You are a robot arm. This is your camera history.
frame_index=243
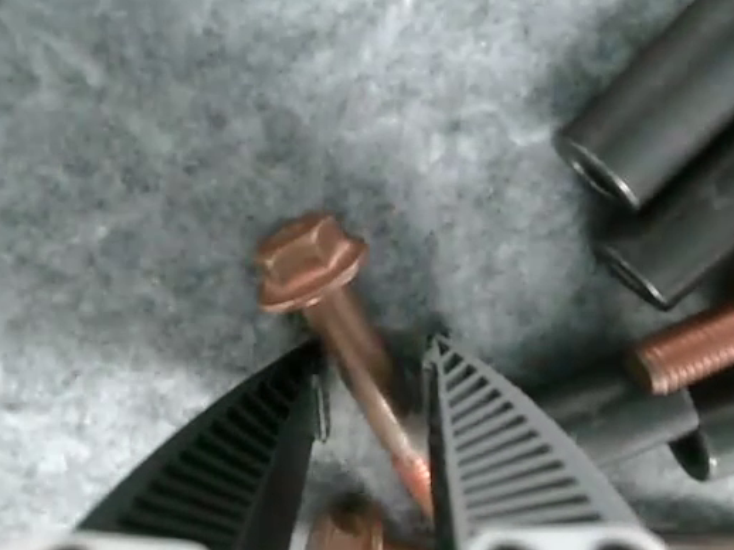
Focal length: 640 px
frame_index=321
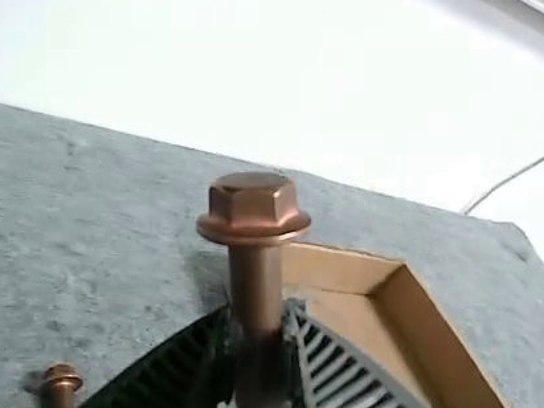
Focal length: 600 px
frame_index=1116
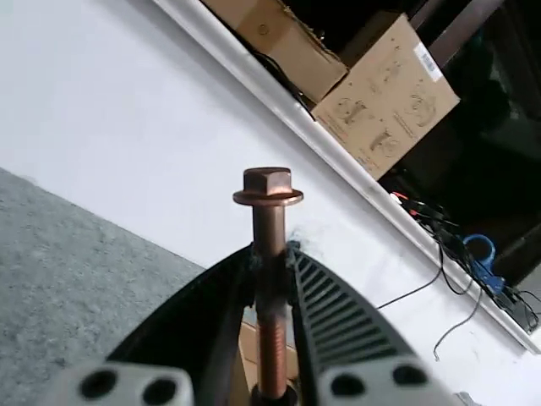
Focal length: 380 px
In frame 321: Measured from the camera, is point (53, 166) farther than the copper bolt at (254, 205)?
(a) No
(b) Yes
(b) Yes

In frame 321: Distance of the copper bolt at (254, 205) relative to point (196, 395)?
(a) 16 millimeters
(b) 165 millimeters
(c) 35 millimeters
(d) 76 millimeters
(c) 35 millimeters

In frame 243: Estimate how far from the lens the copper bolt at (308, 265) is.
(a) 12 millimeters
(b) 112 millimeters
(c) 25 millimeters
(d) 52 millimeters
(b) 112 millimeters

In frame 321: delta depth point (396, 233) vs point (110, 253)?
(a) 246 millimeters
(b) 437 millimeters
(a) 246 millimeters

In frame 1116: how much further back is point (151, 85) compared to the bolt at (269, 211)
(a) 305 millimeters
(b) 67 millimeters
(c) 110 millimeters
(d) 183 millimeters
(a) 305 millimeters

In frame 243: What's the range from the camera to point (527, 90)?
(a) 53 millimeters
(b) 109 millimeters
(b) 109 millimeters

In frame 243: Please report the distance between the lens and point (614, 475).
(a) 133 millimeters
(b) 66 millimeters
(a) 133 millimeters

